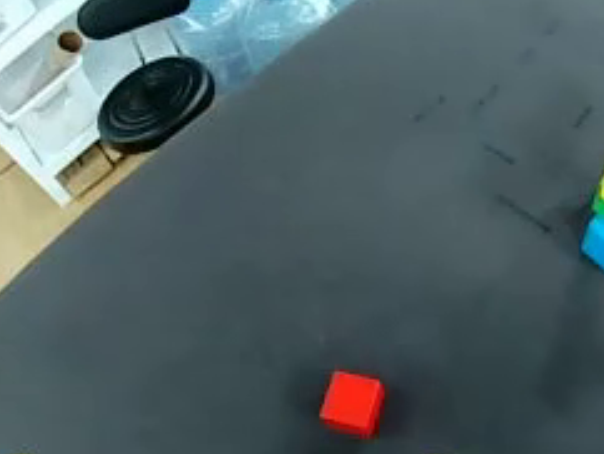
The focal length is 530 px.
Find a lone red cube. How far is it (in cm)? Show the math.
Position in the image: (350, 400)
Edges: (322, 396), (383, 411)
Size in pixels = sqrt((383 - 322)^2 + (411 - 396)^2) = 63 px
True size ≈ 3.8 cm
Distance = focal length * true size / size in pixels = 530 * 3.8 / 63 = 32.0 cm
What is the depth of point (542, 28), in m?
0.420
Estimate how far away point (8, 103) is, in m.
1.577
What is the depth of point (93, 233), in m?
0.496
